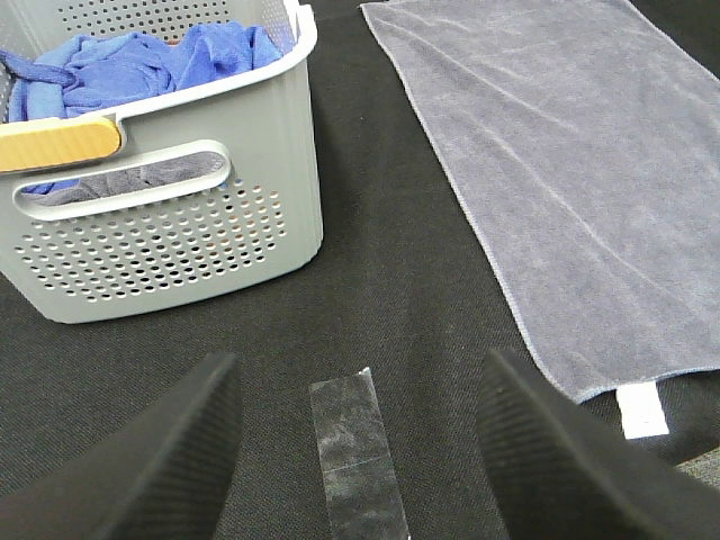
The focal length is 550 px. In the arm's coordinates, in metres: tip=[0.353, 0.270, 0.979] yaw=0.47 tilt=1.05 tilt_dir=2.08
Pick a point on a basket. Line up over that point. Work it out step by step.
Basket: at (228, 230)
Spot straight below the gripper: below the picture
Gap right in the picture ≈ -0.095 m
Gap up in the picture ≈ 0.200 m
Picture right, in the arm's axes = (cos(yaw), sin(yaw)) = (cos(0.47), sin(0.47)) = (0.892, 0.453)
Picture up, in the arm's axes = (-sin(yaw), cos(yaw)) = (-0.453, 0.892)
Move = gap right × picture right + gap up × picture up = -0.095 × (0.892, 0.453) + 0.200 × (-0.453, 0.892) = (-0.175, 0.135) m
New position = tip + move = (0.353, 0.270) + (-0.175, 0.135) = (0.178, 0.405) m
Length of the move = √((-0.175)² + 0.135²) = 0.221 m
Already lined up (within 0.02 m)? 0.221 ≥ 0.02, so no
